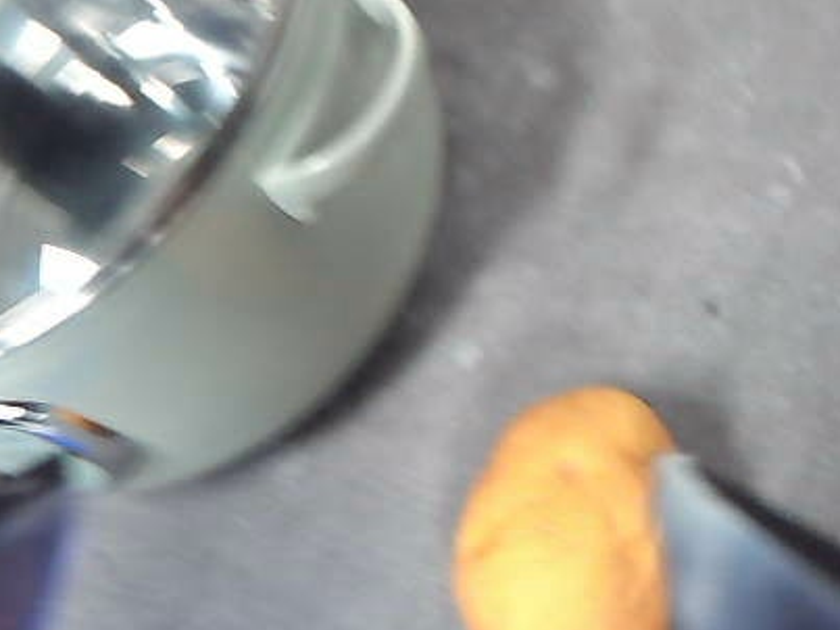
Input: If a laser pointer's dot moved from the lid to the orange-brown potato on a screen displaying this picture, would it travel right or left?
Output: right
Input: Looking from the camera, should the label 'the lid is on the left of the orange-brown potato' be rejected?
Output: no
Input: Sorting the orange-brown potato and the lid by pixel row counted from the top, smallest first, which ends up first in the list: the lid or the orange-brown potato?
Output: the lid
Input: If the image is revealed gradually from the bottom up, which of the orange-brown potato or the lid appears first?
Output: the orange-brown potato
